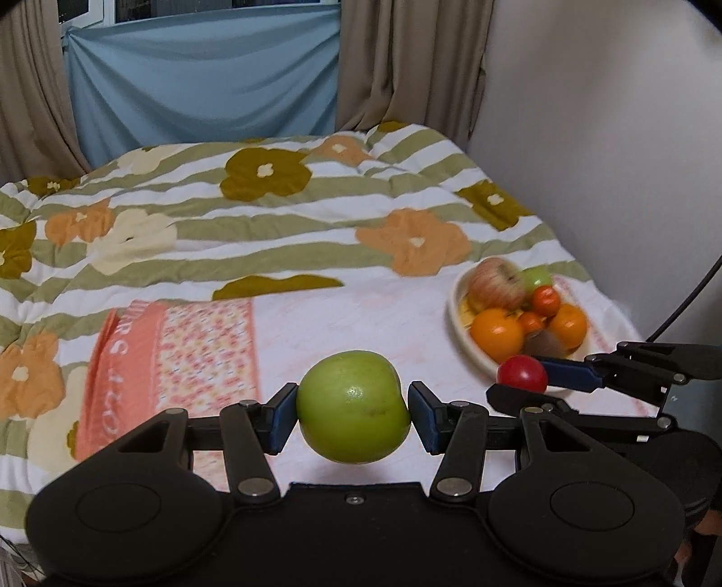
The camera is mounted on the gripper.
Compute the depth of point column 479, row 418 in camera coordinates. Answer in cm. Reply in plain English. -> The estimated depth of point column 479, row 418 from the camera is 9.5 cm.
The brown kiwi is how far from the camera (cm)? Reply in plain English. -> The brown kiwi sits 30.8 cm from the camera.
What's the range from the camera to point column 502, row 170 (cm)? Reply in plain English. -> In camera coordinates, point column 502, row 170 has a depth of 124.0 cm.
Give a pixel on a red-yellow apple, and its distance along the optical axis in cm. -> column 494, row 282, 35.1 cm
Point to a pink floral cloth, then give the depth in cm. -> column 316, row 325, 36.6 cm
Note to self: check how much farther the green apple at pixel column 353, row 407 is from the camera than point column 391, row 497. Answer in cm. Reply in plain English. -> The additional distance from the camera to the green apple at pixel column 353, row 407, beyond point column 391, row 497, is 6.7 cm.
